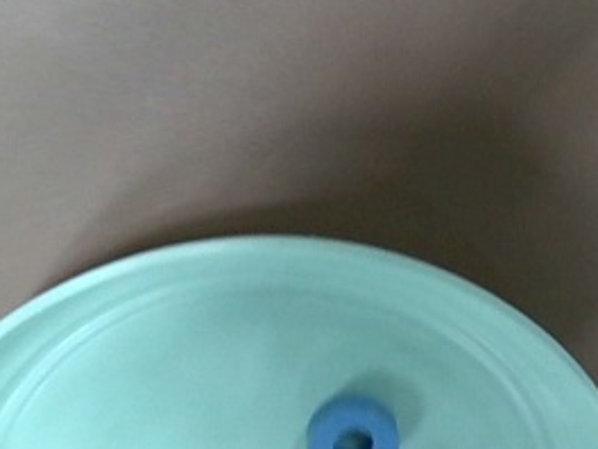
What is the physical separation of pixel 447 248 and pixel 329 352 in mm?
40

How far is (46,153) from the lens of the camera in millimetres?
216

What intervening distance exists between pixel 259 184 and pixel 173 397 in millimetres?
61

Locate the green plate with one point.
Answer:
(19, 443)

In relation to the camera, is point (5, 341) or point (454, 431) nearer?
point (5, 341)

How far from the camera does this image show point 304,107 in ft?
0.69

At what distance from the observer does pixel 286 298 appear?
0.22 metres

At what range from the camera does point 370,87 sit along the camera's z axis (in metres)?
0.21

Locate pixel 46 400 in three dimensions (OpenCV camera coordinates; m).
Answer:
(-0.063, 0.045, 0.229)

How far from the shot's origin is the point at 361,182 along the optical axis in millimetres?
217

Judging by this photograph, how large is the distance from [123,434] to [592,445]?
0.12 metres

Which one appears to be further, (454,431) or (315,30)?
(454,431)

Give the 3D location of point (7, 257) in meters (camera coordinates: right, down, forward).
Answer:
(-0.070, 0.008, 0.225)

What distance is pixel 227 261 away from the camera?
7.90 inches

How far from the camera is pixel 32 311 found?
0.20 m

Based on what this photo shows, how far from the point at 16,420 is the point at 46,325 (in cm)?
3.7

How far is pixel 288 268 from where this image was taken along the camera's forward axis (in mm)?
207
